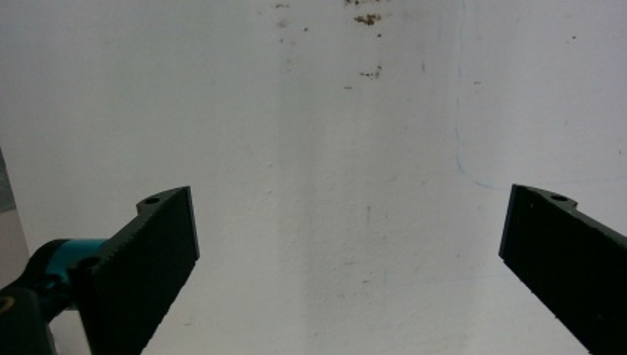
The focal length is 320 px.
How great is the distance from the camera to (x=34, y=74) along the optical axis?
0.196 m

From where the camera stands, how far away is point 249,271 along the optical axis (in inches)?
9.29

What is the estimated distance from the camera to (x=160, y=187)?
8.55 inches

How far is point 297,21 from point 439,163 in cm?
13.5

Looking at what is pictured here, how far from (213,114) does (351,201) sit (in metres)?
0.111

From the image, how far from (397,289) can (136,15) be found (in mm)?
258

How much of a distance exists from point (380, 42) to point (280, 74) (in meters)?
0.068

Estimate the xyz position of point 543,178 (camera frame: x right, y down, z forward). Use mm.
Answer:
(171, 1, 237)

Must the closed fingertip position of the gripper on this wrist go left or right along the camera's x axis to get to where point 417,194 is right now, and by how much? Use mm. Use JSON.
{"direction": "right", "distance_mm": 67}

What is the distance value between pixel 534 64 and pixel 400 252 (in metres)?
0.160

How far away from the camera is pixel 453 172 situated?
0.230 metres

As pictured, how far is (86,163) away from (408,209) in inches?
8.76

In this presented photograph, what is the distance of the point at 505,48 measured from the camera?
0.213 meters

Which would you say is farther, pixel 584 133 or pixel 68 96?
pixel 584 133

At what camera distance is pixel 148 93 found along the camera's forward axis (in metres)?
0.203

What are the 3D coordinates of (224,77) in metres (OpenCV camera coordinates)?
(-0.057, -0.063, 0.204)

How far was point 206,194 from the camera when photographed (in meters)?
0.221

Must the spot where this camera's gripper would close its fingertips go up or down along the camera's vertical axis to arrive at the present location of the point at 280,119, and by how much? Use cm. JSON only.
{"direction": "up", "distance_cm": 4.5}

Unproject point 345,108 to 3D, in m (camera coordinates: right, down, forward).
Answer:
(0.021, -0.045, 0.214)

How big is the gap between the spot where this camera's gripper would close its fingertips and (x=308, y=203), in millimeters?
116

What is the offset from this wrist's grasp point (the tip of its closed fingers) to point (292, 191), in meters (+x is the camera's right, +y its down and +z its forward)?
(-0.023, 0.004, 0.112)

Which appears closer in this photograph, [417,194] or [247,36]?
[247,36]

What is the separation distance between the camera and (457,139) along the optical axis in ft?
0.737

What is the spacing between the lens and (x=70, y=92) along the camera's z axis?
20.0cm
